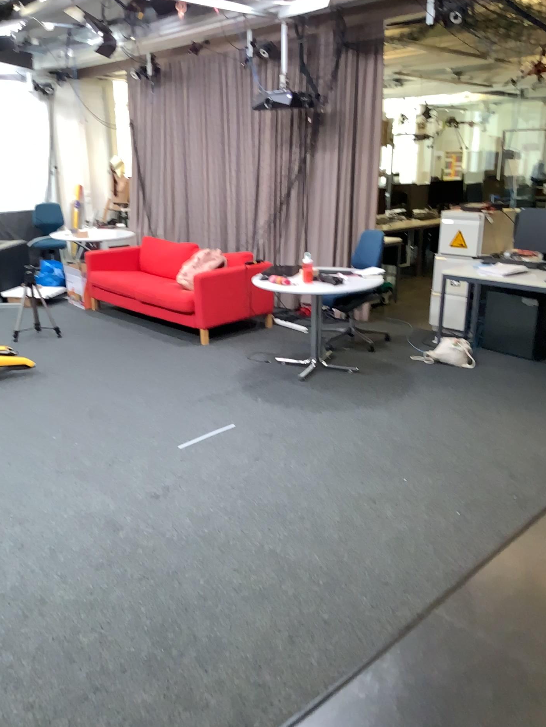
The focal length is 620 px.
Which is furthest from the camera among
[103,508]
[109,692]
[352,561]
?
[103,508]

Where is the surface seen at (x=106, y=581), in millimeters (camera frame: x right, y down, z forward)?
(-654, 859, 2460)

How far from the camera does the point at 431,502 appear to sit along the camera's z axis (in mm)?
3009

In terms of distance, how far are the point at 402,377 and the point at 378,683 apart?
3003 millimetres

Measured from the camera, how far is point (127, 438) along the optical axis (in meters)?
3.73

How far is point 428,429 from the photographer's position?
3.84 m

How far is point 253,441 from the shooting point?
3.68 meters

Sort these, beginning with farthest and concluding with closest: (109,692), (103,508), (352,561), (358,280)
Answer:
(358,280) → (103,508) → (352,561) → (109,692)

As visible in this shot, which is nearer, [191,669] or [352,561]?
[191,669]

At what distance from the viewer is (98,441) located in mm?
3694

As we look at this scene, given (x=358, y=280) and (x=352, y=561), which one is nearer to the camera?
(x=352, y=561)

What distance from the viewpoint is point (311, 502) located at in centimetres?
302

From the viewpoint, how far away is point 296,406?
419 centimetres

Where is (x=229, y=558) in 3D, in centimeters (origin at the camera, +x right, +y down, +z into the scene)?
(-18, 81, 260)

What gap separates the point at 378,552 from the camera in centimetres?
264

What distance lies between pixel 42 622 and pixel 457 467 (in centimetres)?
217

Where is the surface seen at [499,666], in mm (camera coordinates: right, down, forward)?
(736, 988, 2043)

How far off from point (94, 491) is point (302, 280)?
2.23 metres

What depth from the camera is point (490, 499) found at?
3.03m

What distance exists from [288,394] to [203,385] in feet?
2.11

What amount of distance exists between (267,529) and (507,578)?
1.01 m

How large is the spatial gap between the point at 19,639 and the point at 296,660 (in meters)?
0.96

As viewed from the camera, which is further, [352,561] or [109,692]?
[352,561]
